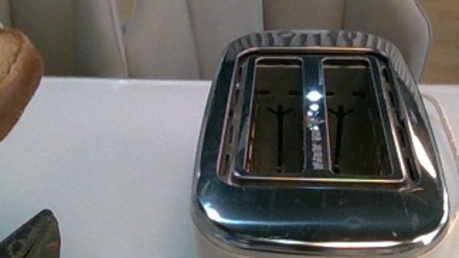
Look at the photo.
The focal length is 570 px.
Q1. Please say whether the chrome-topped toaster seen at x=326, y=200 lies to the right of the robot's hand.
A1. yes

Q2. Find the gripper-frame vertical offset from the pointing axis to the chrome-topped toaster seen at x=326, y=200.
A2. down 13.3 cm

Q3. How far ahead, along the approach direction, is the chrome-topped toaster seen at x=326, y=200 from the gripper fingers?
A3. ~17.1 cm

